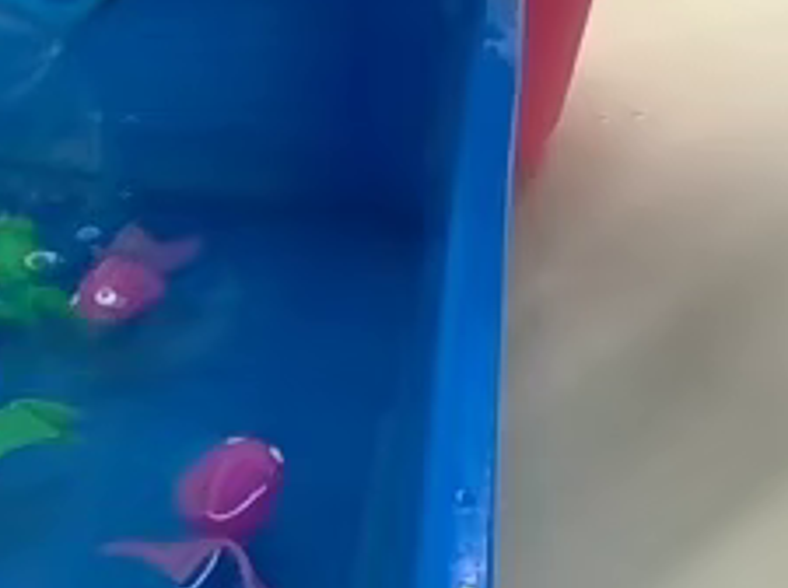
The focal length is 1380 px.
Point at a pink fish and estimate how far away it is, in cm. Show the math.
Location: (232, 488)
Endpoints: (202, 587), (239, 437)
Size in pixels = √((239 - 202)² + (587 - 437)²) = 154 px
Real size ≈ 2.8 cm
Distance = focal length · real size / size in pixels = 1380 · 2.8 / 154 = 25.1 cm
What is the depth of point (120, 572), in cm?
23.4
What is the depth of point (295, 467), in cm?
25.8
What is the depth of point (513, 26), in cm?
26.5
